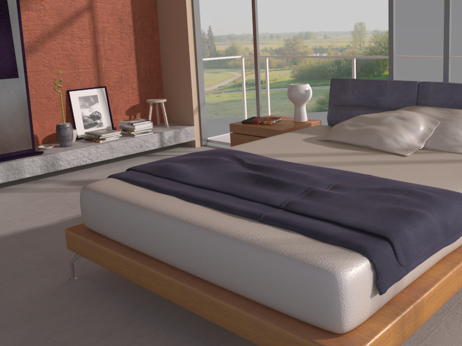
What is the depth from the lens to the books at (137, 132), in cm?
599.7
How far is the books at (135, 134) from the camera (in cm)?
601.9
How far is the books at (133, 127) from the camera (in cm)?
600.2
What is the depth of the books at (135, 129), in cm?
600.7
